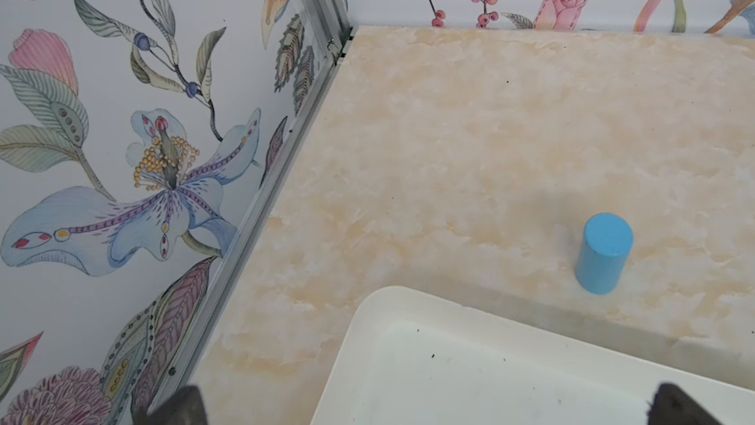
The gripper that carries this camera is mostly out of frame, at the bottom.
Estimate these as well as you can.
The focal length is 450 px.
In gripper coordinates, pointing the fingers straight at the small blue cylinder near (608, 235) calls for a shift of 112mm to the right and 82mm down.
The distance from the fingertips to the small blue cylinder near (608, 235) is 220mm.
